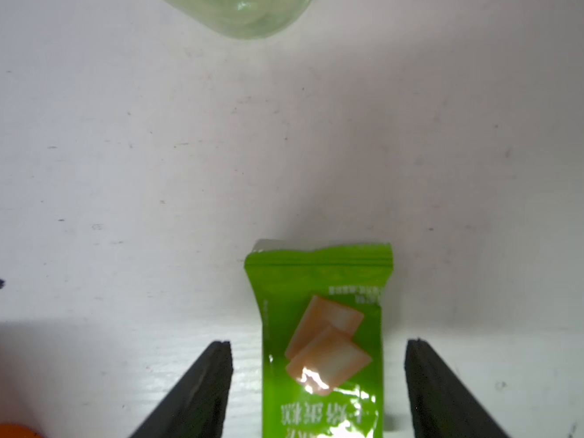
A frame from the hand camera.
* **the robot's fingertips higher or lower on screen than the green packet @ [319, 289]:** lower
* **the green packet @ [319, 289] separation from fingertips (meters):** 0.02
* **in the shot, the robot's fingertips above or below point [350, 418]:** above
